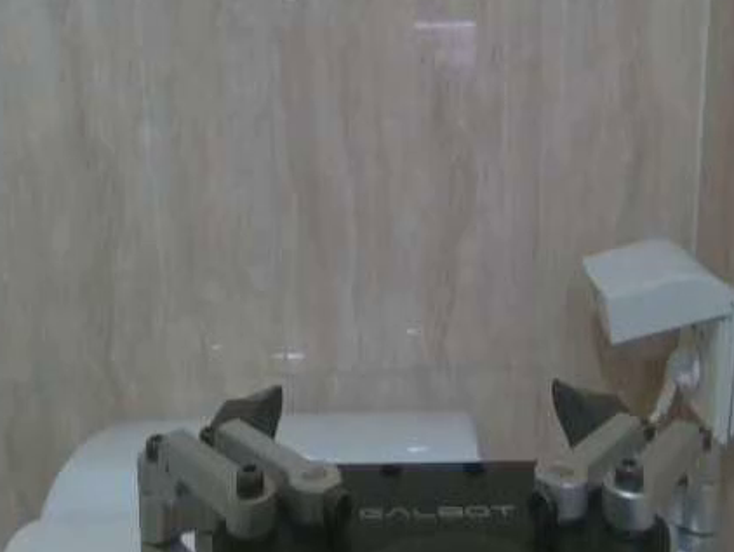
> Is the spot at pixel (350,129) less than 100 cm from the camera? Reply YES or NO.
YES
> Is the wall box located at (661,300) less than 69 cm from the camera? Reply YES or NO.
YES
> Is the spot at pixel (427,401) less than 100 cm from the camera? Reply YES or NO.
YES
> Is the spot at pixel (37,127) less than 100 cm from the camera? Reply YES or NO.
YES
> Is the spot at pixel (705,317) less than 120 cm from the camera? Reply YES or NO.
YES
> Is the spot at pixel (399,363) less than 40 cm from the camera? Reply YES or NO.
NO
